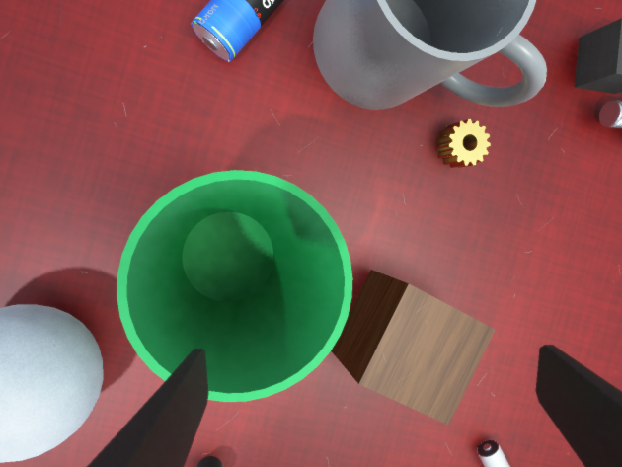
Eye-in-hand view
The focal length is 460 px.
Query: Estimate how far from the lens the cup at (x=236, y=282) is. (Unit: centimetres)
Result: It's roughly 25.5 centimetres from the lens.
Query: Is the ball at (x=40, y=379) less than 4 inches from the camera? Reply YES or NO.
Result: NO
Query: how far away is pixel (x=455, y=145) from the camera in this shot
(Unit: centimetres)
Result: Estimated at 26.4 centimetres.
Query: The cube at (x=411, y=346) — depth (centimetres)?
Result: The camera is 22.5 centimetres from the cube at (x=411, y=346).
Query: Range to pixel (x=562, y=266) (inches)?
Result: The depth is 11.9 inches.
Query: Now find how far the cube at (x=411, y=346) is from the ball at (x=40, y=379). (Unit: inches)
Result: About 6.3 inches.
